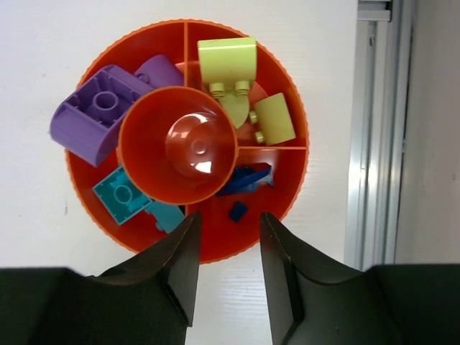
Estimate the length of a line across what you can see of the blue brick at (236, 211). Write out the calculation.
Actual size ≈ 1.5 cm
Edge pixels: (231, 219), (243, 204)
Apparent size = √((243 - 231)² + (219 - 204)²) = 19 px
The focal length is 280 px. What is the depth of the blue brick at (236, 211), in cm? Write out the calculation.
Depth = focal length × actual size / apparent size = 280 × 1.5 / 19 = 22.1 cm
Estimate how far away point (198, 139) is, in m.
0.202
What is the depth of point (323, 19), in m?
0.252
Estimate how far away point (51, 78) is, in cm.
25.8
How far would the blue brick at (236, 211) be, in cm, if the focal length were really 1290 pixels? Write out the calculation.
Depth = focal length × actual size / apparent size = 1290 × 1.5 / 19 = 101.8 cm
